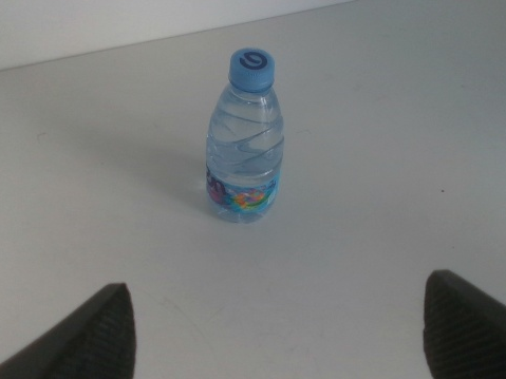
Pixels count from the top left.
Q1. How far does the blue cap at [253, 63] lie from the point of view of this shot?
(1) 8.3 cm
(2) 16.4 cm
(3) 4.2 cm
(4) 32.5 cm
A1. (4) 32.5 cm

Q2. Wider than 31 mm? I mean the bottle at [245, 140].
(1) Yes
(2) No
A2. (1) Yes

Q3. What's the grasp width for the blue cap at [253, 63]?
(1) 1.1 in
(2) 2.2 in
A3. (1) 1.1 in

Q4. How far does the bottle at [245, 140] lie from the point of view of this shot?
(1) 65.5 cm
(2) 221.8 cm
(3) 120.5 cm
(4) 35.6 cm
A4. (4) 35.6 cm

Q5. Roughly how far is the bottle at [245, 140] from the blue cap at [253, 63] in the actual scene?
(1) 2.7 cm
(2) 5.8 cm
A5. (2) 5.8 cm

